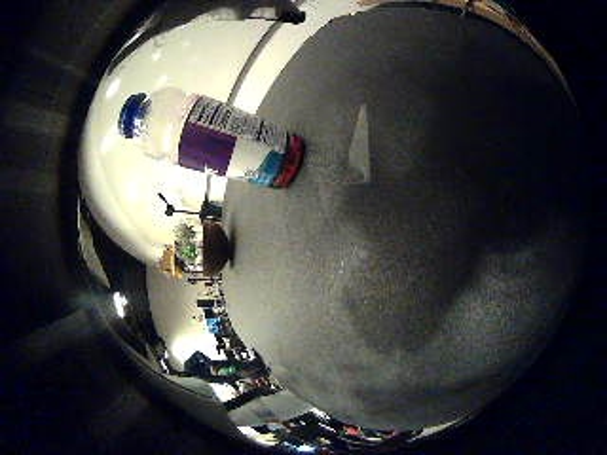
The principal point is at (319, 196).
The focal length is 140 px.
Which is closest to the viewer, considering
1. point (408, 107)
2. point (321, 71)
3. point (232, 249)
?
point (408, 107)

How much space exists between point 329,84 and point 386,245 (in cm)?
17.5

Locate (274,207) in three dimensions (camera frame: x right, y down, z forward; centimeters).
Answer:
(-7.0, 2.0, 17.3)

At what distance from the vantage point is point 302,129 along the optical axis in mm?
160

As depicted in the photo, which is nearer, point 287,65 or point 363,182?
point 363,182

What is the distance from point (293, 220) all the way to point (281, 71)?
2.025 ft

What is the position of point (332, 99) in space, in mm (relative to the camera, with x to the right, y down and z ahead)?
(3, -94, 130)

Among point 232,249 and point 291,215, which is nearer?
point 291,215

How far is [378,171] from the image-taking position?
0.260 ft

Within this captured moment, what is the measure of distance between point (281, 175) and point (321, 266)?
3.42 inches

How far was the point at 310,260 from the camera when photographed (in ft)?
0.347

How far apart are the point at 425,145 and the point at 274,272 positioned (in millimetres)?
183

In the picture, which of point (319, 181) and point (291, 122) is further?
point (291, 122)

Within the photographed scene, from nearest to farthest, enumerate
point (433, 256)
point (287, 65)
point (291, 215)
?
point (433, 256), point (291, 215), point (287, 65)

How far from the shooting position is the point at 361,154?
0.091 meters

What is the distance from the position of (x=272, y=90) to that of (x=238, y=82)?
0.642ft

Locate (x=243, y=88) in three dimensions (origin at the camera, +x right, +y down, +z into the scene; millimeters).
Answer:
(-372, -448, 469)

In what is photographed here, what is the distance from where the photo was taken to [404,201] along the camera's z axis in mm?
65

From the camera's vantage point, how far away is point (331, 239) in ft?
0.313

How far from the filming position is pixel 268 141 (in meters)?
0.109

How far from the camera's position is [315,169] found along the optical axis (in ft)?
0.406

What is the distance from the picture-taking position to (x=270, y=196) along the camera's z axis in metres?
0.191
